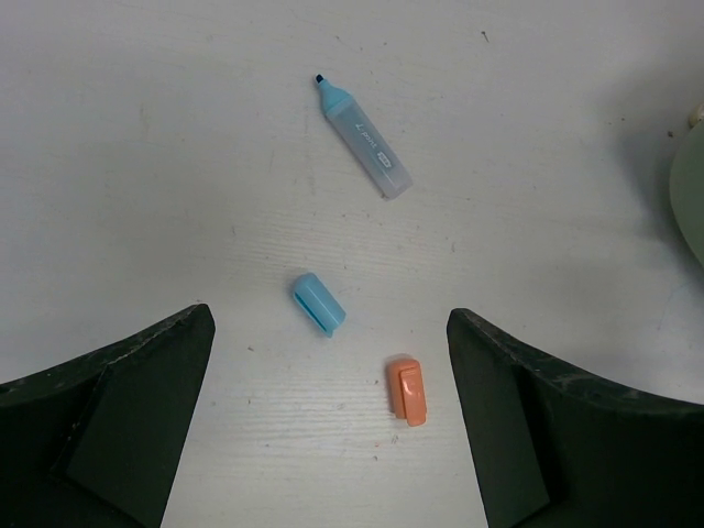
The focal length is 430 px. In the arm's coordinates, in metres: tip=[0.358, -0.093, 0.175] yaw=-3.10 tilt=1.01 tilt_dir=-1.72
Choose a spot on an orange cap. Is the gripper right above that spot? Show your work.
Orange cap: at (407, 389)
Going straight down, the gripper lands at: (272, 312)
Error right in the picture ≈ 0.096 m
Error up in the picture ≈ -0.055 m
Picture right, in the arm's axes = (cos(yaw), sin(yaw)) = (cos(-3.10), sin(-3.10)) = (-0.999, -0.042)
Picture up, in the arm's axes = (-sin(yaw), cos(yaw)) = (0.042, -0.999)
Move = error right × picture right + error up × picture up = 0.096 × (-0.999, -0.042) + (-0.055) × (0.042, -0.999) = (-0.098, 0.051) m
Goal = tip + move = (0.358, -0.093) + (-0.098, 0.051) = (0.260, -0.042) m
Distance to move = √((-0.098)² + 0.051²) = 0.110 m
Lined up (within 0.02 m)? 0.110 ≥ 0.02, so no
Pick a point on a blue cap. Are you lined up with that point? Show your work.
Blue cap: at (311, 294)
Going straight down, the gripper lands at: (272, 312)
Error right in the picture ≈ 0.024 m
Error up in the picture ≈ 0.013 m
Picture right, in the arm's axes = (cos(yaw), sin(yaw)) = (cos(-3.10), sin(-3.10)) = (-0.999, -0.042)
Picture up, in the arm's axes = (-sin(yaw), cos(yaw)) = (0.042, -0.999)
Move = error right × picture right + error up × picture up = 0.024 × (-0.999, -0.042) + 0.013 × (0.042, -0.999) = (-0.023, -0.014) m
Goal = tip + move = (0.358, -0.093) + (-0.023, -0.014) = (0.335, -0.107) m
Distance to move = √((-0.023)² + (-0.014)²) = 0.027 m
Lined up (within 0.02 m)? 0.027 ≥ 0.02, so no
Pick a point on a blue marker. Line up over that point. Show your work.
Blue marker: at (343, 112)
Going straight down, the gripper lands at: (272, 312)
Error right in the picture ≈ 0.046 m
Error up in the picture ≈ 0.142 m
Picture right, in the arm's axes = (cos(yaw), sin(yaw)) = (cos(-3.10), sin(-3.10)) = (-0.999, -0.042)
Picture up, in the arm's axes = (-sin(yaw), cos(yaw)) = (0.042, -0.999)
Move = error right × picture right + error up × picture up = 0.046 × (-0.999, -0.042) + 0.142 × (0.042, -0.999) = (-0.040, -0.144) m
Goal = tip + move = (0.358, -0.093) + (-0.040, -0.144) = (0.318, -0.237) m
Distance to move = √((-0.040)² + (-0.144)²) = 0.149 m
Lined up before moving (within 0.02 m)? 0.149 ≥ 0.02, so no
